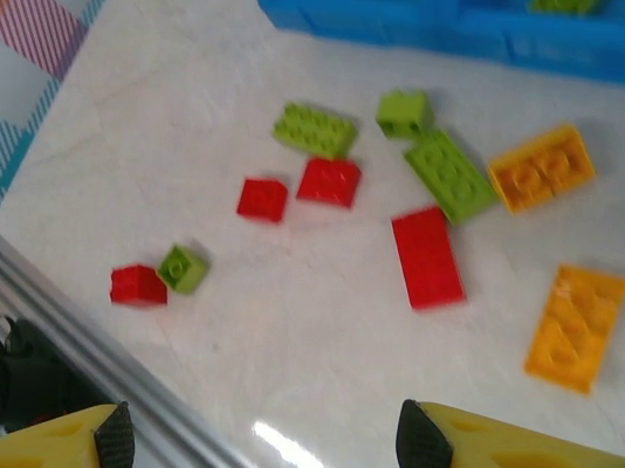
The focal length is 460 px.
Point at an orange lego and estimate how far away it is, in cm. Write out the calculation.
Pixel: (564, 357)
Edges: (556, 382), (595, 272)
Size in the image = sqrt((595 - 556)^2 + (382 - 272)^2) = 117 px
Real size: about 6.2 cm
Depth = focal length * real size / size in the image = 460 * 6.2 / 117 = 24.4 cm
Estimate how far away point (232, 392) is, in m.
0.36
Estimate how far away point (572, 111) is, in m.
0.28
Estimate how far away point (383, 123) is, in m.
0.33
